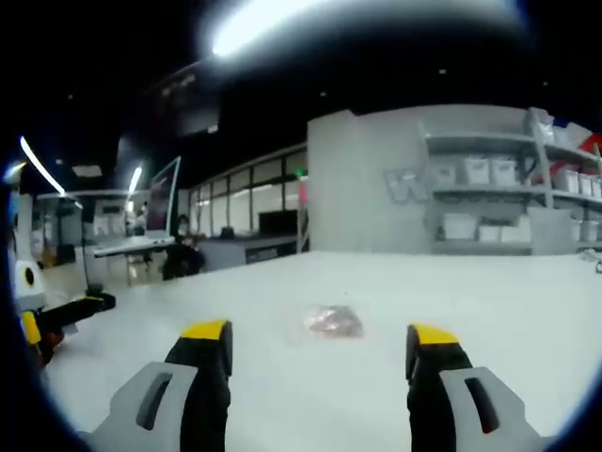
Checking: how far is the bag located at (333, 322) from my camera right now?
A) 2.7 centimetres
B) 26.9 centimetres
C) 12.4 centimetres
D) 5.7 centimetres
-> B
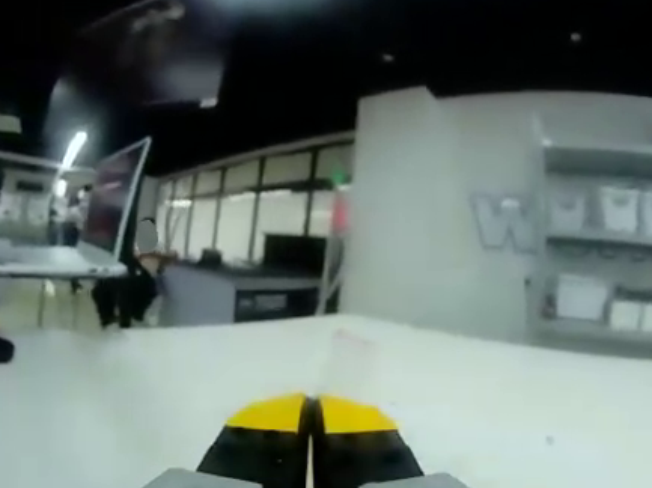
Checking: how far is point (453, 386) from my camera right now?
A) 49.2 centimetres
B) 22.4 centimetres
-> A
